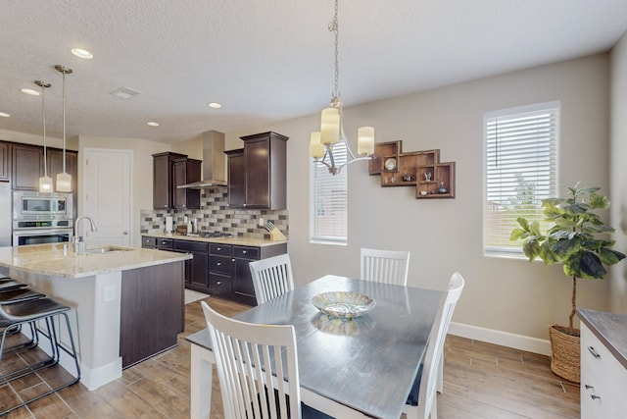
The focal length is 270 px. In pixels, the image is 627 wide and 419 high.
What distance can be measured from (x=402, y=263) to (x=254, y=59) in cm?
221

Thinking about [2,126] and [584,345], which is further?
[2,126]

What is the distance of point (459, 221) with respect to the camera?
9.56 ft

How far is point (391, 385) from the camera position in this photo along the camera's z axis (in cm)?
96

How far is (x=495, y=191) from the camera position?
2799 mm

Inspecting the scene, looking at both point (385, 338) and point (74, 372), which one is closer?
point (385, 338)

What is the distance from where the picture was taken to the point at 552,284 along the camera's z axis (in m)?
2.52

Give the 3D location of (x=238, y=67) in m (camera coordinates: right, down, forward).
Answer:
(-0.71, -1.34, 2.59)

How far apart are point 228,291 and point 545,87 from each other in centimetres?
439

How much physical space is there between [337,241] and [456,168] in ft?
5.59

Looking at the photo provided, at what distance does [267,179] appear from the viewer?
156 inches

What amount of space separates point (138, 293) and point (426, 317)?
2.27 meters

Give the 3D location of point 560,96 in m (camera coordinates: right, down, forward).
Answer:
(2.23, -1.02, 2.48)

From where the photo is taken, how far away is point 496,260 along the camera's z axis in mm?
2746

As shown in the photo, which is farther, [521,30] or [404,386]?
[521,30]

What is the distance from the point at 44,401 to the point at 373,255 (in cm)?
262

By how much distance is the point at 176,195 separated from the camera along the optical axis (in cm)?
523

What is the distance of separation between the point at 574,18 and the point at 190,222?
5787 mm

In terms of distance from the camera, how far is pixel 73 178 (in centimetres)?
491

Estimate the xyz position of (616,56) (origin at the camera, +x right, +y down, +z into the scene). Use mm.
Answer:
(2397, -1208, 2174)

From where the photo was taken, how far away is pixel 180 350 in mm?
2592

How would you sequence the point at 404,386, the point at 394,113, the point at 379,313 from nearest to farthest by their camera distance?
1. the point at 404,386
2. the point at 379,313
3. the point at 394,113

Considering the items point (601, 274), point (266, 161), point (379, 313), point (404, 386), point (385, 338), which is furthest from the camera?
point (266, 161)
